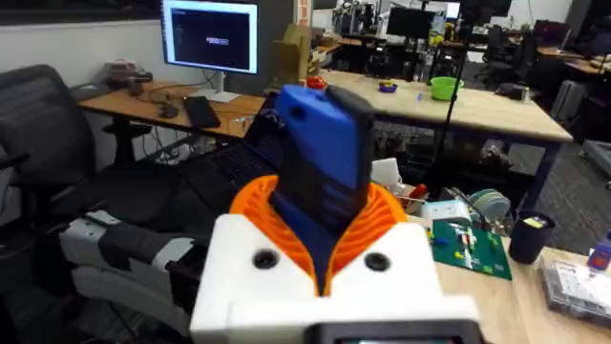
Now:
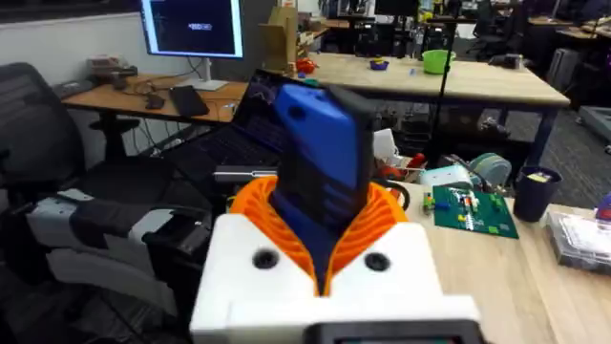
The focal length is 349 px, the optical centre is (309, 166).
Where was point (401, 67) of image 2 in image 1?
[409, 91]
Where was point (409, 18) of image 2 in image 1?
[420, 40]
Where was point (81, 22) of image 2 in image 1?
[103, 27]
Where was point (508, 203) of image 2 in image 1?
[504, 243]
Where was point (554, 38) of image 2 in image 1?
[562, 70]
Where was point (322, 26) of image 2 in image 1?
[334, 42]
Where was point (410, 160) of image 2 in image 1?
[412, 189]
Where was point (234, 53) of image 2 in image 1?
[248, 69]
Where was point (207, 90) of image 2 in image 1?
[219, 101]
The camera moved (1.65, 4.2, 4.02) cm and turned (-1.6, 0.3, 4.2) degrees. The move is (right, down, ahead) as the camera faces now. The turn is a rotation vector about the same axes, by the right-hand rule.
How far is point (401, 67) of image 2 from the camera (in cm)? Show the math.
In image 1: (409, 91)
Lens distortion: small
With the camera's turn undone = (409, 91) rotated by (1.6, -0.3, -4.2) degrees = (402, 74)
Parallax in y = 74 - 67 = 7 px, too small to triangulate
Depth by eye ≈ 266.1 cm
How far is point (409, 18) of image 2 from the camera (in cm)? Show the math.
In image 1: (420, 40)
Lens distortion: small
With the camera's turn undone = (420, 40) rotated by (1.6, -0.3, -4.2) degrees = (409, 21)
Parallax in y = 21 - 18 = 3 px, too small to triangulate
Depth by eye ≈ 555.6 cm
